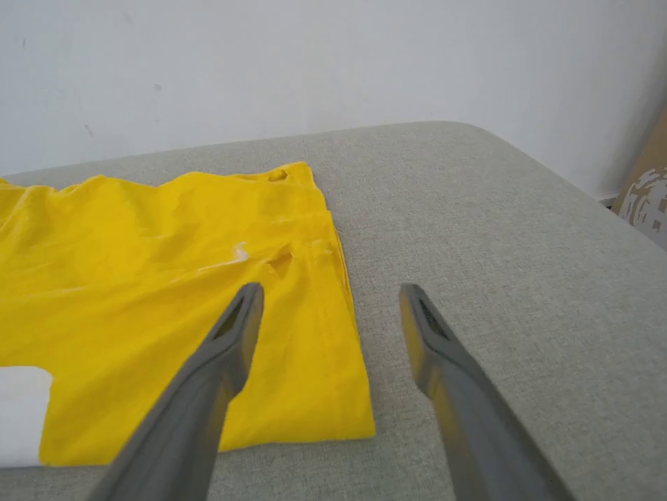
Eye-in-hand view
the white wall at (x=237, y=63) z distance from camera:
0.50 m
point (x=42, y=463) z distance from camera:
0.14 m
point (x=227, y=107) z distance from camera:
0.54 m
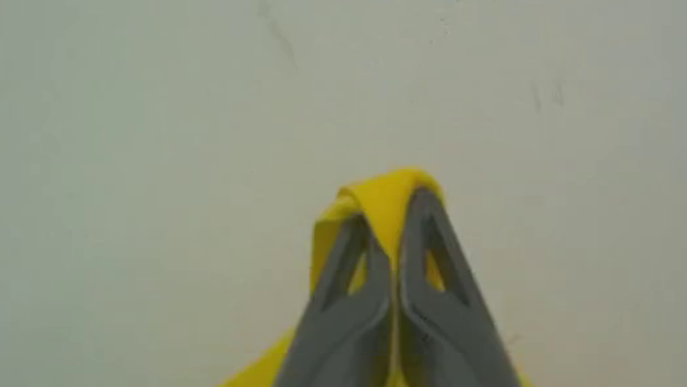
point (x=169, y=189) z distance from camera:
0.22 m
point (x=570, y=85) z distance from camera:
0.23 m
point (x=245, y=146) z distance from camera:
0.22 m
